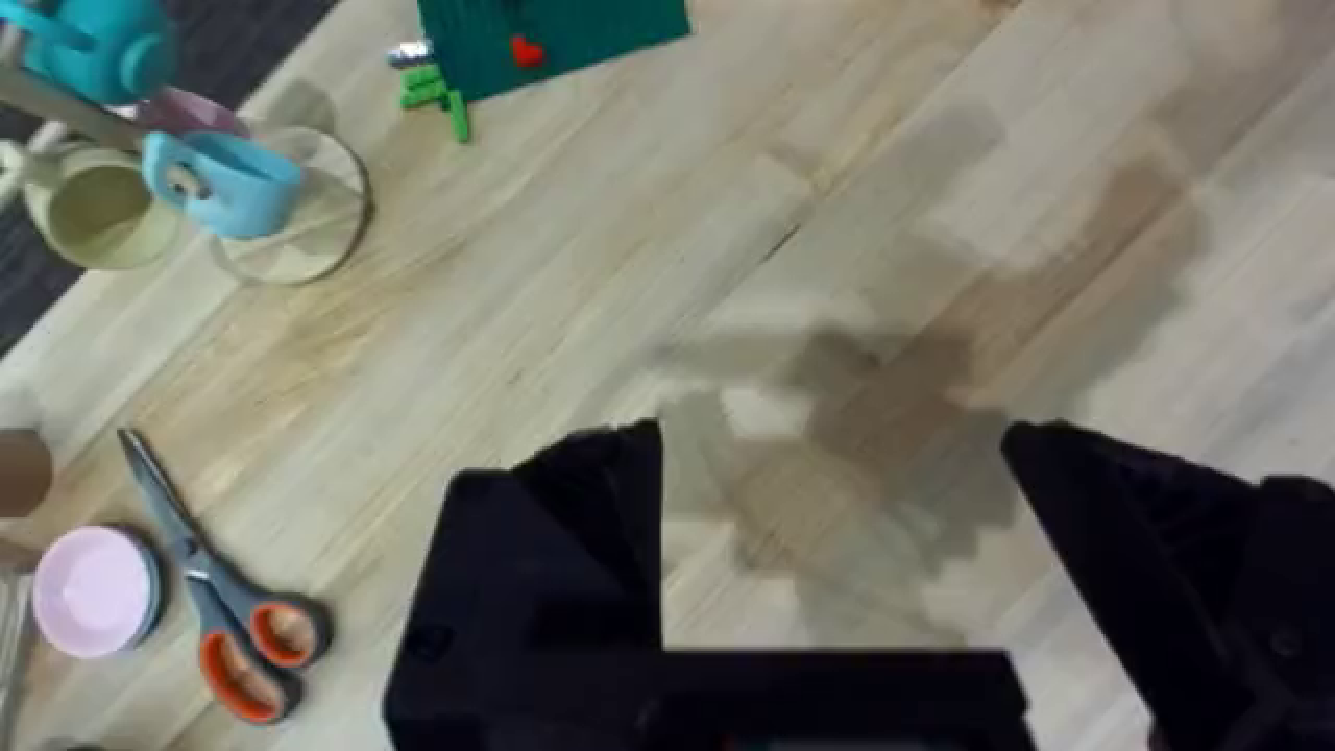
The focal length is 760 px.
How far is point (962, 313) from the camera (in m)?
0.420
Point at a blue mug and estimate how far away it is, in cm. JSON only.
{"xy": [243, 205], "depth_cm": 37.0}
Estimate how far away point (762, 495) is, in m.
0.428
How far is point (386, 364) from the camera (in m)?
0.468
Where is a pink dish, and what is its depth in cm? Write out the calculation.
Pixel: (94, 583)
Endpoints: (95, 526), (95, 656)
Span in the image = 656 - 526 = 130 px
Real span: about 7.8 cm
Distance from the camera = focal length * real span / span in the image = 760 * 7.8 / 130 = 45.6 cm
